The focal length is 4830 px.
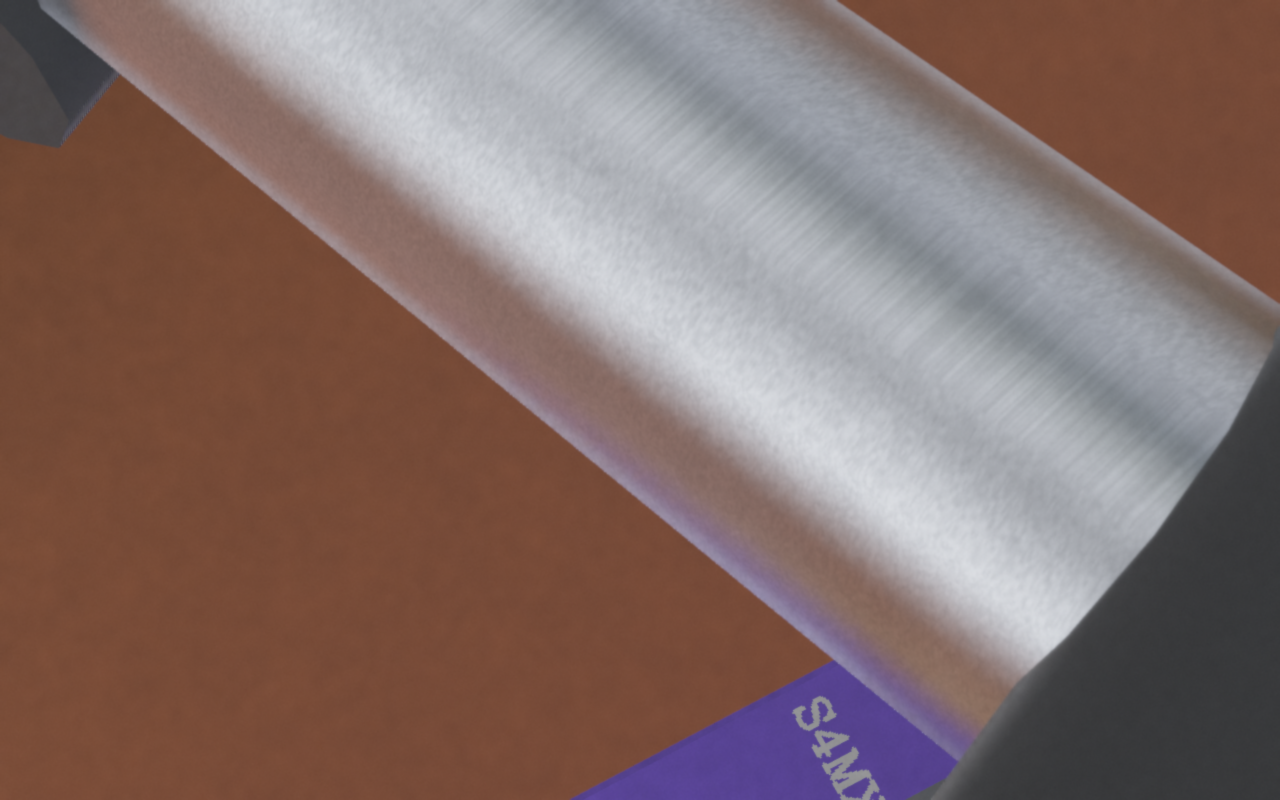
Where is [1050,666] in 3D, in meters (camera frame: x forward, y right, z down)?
(0.670, 0.057, 0.037)

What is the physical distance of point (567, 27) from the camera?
765 millimetres

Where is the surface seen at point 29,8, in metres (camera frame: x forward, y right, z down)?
(0.868, -0.110, -0.070)

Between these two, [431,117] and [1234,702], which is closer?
[1234,702]

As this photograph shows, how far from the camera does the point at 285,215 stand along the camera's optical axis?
2.07 m

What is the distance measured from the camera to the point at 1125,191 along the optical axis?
2076 mm

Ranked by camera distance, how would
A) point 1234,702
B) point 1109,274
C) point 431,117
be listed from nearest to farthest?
point 1234,702
point 1109,274
point 431,117

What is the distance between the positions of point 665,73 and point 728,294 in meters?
0.04

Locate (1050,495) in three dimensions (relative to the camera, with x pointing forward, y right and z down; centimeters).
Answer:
(68.3, 5.8, 1.4)

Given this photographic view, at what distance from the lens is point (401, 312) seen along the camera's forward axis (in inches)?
81.02

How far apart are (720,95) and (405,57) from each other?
0.06m

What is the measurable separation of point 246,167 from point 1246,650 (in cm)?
24.7

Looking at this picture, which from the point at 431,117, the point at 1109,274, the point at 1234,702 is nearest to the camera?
the point at 1234,702

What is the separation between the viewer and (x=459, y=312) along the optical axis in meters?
0.78

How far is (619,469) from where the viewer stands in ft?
2.49

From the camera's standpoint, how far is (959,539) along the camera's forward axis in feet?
2.27

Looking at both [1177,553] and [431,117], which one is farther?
[431,117]

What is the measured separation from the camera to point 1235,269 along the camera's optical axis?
206.5 cm

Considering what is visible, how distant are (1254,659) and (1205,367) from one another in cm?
6.3

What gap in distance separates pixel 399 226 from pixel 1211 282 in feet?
0.47

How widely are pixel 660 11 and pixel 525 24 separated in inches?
0.89

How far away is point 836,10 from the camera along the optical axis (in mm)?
775
